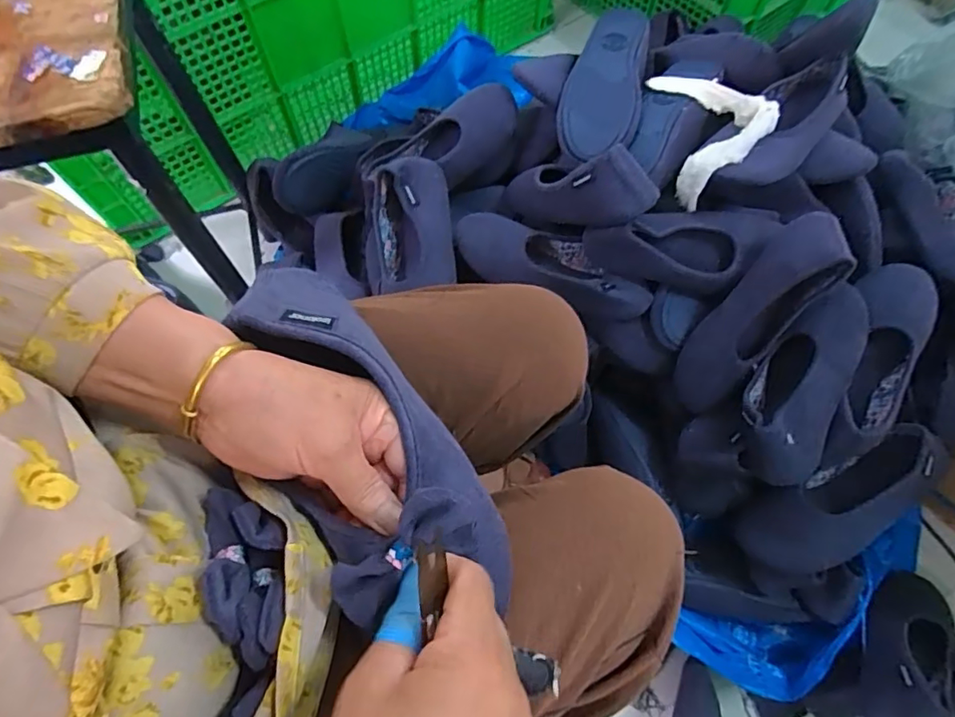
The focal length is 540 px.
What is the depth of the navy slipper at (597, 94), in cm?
69.3
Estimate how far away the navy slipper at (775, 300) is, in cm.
61.6
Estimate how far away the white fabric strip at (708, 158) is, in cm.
66.0
